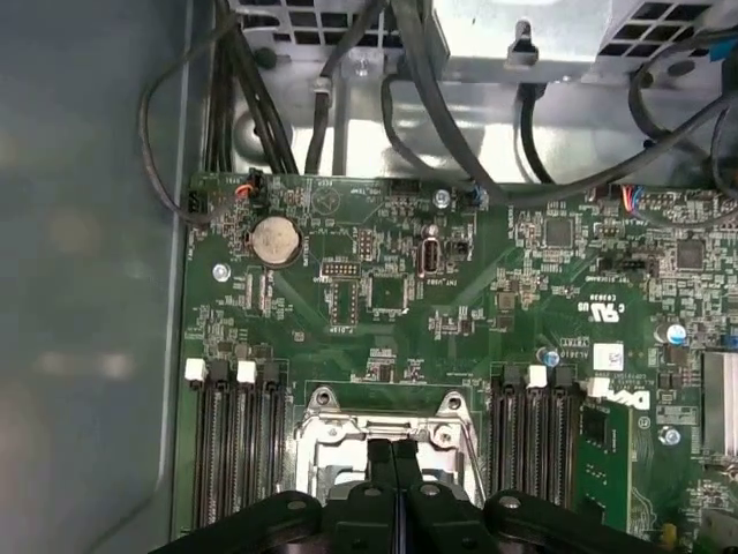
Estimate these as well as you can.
lens-to-pixel (287, 366) distance = 20 centimetres
extra camera distance pixel (177, 473) compared to pixel (242, 526) = 10 centimetres
the round battery seen at (275, 241) distance from lens = 19 centimetres
est. distance pixel (707, 242) to pixel (287, 366) = 19 centimetres
depth at pixel (191, 275) = 20 centimetres
pixel (388, 420) range from camera = 19 centimetres
pixel (326, 46) range from camera = 21 centimetres
estimated 3D distance, the round battery seen at (275, 241) to pixel (242, 526) = 12 centimetres
